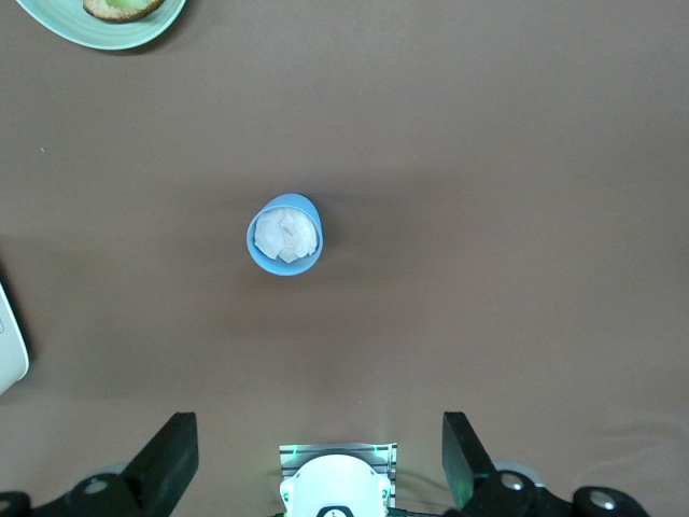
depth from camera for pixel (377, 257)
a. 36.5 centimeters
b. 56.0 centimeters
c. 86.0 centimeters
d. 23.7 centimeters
b
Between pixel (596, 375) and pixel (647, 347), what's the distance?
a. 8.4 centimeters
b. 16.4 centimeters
a
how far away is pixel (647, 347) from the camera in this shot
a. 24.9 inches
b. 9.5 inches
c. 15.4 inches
a
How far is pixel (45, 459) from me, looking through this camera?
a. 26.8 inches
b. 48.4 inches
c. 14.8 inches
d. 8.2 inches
a
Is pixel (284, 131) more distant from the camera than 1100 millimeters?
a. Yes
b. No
b
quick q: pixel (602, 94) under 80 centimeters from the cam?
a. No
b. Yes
b
